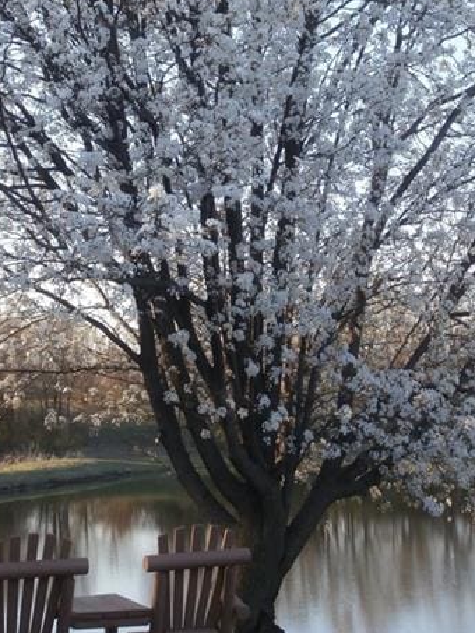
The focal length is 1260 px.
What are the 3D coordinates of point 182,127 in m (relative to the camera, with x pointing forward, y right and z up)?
(7.43, -0.33, 1.12)

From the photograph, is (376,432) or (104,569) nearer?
(376,432)

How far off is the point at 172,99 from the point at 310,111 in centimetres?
90

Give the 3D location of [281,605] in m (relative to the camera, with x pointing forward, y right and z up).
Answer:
(15.50, 0.53, -3.49)

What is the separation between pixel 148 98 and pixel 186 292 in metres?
1.19

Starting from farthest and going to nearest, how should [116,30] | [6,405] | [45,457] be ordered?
[45,457], [6,405], [116,30]

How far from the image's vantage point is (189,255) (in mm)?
7320

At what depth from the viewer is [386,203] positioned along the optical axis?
7837 millimetres

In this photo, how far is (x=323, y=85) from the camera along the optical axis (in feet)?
25.7

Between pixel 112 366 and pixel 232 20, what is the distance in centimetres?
288

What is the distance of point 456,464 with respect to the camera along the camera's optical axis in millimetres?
8010

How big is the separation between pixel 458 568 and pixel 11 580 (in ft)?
42.4

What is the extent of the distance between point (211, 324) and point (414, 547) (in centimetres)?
1250

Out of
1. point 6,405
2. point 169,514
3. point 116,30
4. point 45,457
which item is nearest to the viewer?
point 116,30

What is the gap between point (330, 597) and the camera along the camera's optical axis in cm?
1598

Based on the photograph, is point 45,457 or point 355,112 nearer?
point 355,112

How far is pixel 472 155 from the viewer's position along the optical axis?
26.6 ft

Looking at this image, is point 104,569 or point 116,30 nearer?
point 116,30

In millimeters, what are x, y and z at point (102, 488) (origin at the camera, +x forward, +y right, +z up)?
(28869, -3071, -3900)

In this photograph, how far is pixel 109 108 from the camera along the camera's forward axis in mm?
7578

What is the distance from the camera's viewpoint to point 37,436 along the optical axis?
2441 cm

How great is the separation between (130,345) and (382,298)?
2.21 meters

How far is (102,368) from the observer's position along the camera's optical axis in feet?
30.3
